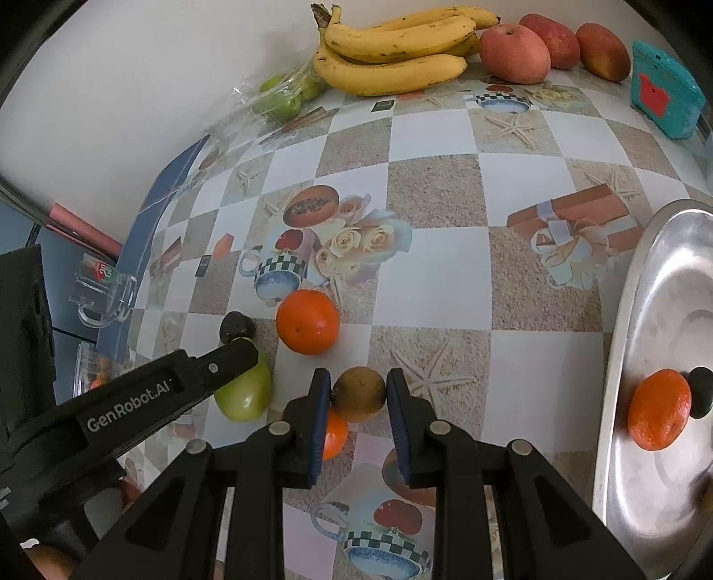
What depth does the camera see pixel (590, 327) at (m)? About 0.11m.
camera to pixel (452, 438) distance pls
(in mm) About 71mm.
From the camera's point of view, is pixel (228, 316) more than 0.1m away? Yes.
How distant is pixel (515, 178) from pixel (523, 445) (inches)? About 6in.
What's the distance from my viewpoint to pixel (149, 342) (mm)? About 272mm.
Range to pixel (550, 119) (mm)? About 141mm.
